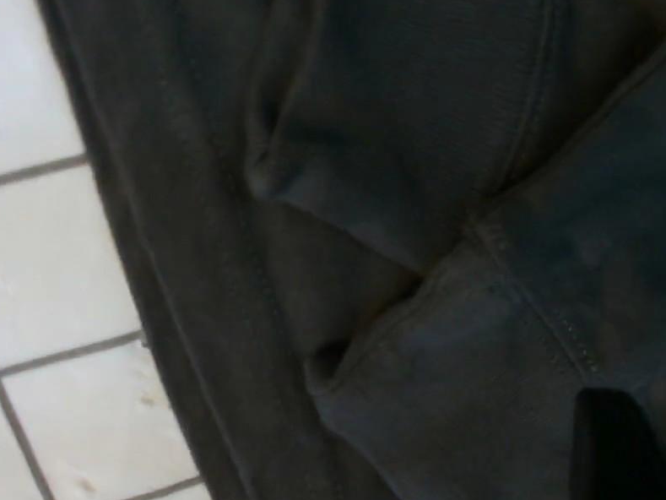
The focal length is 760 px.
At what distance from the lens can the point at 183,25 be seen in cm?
15.3

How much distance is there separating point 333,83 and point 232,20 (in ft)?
0.07

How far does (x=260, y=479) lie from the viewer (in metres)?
0.19

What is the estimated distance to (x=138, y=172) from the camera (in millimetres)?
162

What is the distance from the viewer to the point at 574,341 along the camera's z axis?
6.71 inches

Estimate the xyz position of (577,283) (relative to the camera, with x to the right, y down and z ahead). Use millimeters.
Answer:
(55, 8, 168)

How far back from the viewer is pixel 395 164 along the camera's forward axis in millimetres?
160

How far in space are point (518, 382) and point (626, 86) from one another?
71mm

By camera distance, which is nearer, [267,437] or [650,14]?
[650,14]

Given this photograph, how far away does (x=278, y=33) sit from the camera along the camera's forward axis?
153mm

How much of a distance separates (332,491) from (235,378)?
1.52 inches

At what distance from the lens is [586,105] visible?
0.16 m

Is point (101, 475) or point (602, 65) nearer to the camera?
point (602, 65)

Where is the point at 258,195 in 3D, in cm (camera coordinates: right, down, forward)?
(-1.5, -1.1, 16.0)

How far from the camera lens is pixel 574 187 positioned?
0.529 ft

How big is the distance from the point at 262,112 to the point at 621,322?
3.67 inches

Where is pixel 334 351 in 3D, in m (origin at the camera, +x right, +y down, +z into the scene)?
(0.000, 0.024, 0.177)

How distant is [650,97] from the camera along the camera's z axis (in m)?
0.16

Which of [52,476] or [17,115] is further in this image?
[52,476]

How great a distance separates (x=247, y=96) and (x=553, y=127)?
0.212 feet

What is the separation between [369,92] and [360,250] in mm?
35
